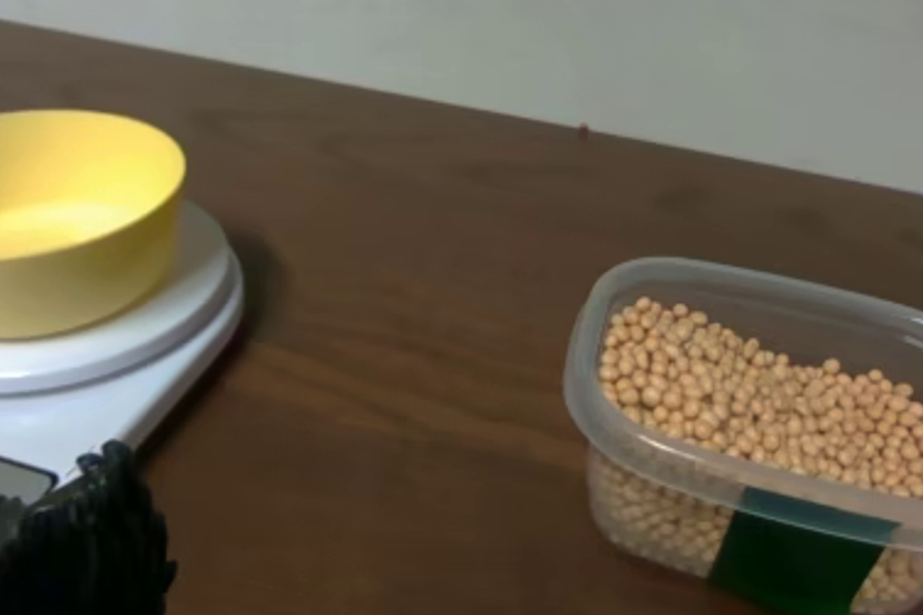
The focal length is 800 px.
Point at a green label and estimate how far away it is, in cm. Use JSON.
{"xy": [792, 567], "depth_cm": 25.7}
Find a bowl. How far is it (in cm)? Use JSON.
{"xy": [8, 211], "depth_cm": 34.2}
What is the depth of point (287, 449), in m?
0.316
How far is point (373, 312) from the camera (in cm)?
39.6
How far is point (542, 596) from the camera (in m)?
0.273
